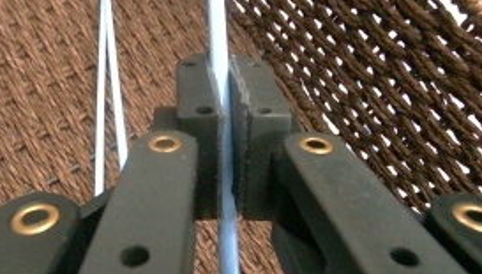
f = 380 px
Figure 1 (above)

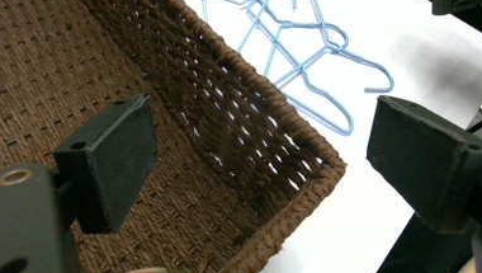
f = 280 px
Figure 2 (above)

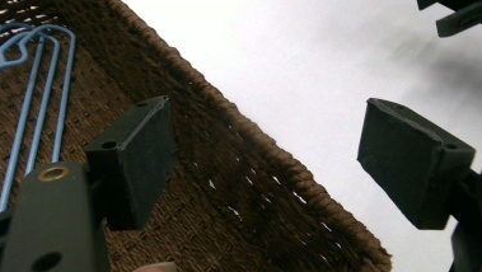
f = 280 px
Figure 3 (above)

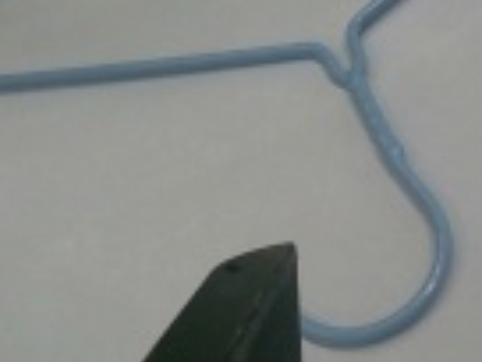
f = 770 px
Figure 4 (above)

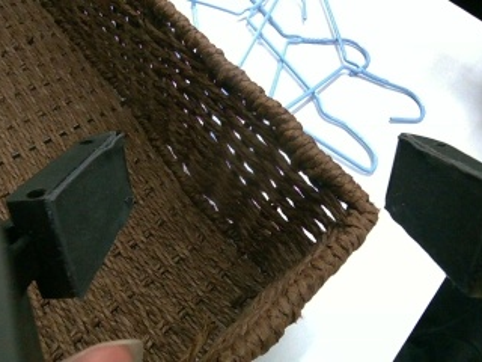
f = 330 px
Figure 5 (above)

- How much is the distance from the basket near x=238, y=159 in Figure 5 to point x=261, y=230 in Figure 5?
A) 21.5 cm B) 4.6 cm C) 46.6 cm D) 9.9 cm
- B
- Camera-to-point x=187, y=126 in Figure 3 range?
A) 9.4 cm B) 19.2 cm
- B
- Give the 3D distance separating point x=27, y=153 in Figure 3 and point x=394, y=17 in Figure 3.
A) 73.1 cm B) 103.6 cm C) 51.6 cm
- C
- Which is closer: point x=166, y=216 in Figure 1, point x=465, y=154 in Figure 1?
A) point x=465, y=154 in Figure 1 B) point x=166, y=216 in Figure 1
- B
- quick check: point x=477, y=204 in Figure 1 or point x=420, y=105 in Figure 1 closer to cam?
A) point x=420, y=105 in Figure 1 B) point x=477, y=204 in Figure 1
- B
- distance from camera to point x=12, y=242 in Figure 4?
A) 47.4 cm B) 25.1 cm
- B
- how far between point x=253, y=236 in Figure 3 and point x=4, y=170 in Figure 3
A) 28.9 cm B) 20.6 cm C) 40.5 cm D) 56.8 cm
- B
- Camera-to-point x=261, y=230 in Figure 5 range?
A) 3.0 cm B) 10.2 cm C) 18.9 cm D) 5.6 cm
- C
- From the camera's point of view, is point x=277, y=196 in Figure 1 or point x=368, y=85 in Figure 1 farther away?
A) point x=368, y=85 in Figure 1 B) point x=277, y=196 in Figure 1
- A
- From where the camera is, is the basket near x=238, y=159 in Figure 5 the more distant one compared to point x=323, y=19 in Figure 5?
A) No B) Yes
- A
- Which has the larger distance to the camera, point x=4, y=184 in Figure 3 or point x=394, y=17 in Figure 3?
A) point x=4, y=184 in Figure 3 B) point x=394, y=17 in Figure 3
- B
